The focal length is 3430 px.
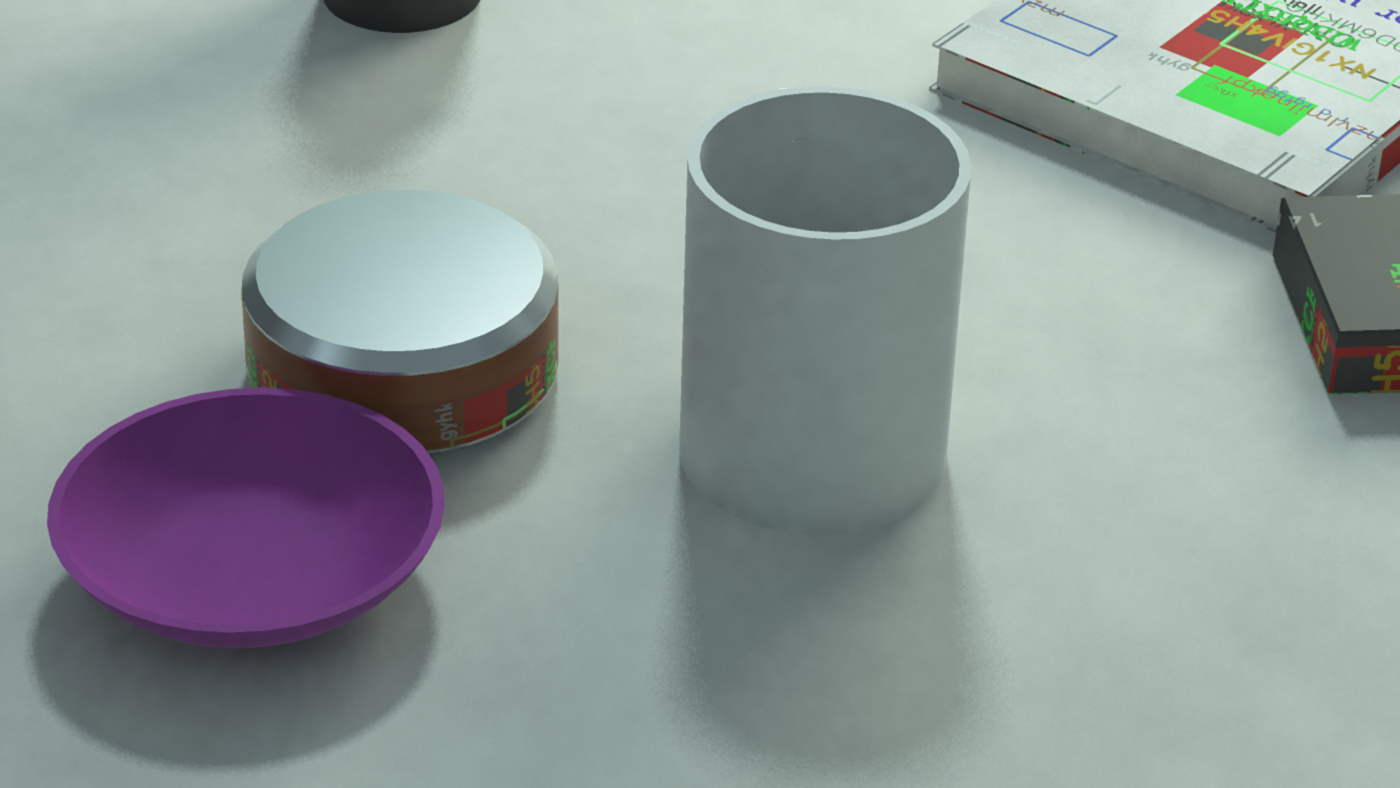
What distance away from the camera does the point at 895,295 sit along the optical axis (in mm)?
848

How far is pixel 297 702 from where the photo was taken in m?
0.83

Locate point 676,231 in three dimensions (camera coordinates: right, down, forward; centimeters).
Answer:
(-0.7, -4.7, 100.1)

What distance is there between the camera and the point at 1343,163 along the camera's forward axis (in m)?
1.01

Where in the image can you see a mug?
(821, 314)

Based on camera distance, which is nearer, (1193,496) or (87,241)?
(1193,496)

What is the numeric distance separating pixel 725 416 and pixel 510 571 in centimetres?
6.8

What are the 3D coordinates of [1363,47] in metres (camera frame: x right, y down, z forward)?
(0.206, -0.108, 1.063)

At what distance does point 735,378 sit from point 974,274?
0.14m

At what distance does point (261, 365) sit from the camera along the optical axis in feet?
2.99

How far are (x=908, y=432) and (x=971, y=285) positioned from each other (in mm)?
114

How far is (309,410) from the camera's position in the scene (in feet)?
2.93

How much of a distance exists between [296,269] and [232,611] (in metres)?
0.11

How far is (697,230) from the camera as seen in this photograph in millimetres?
858

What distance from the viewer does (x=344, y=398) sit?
0.90 m

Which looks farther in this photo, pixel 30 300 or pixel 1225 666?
pixel 30 300

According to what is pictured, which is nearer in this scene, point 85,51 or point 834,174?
point 834,174

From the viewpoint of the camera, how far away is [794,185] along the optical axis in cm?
90.5

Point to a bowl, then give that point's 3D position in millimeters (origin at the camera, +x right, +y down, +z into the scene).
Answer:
(246, 515), at (-117, 31, 882)
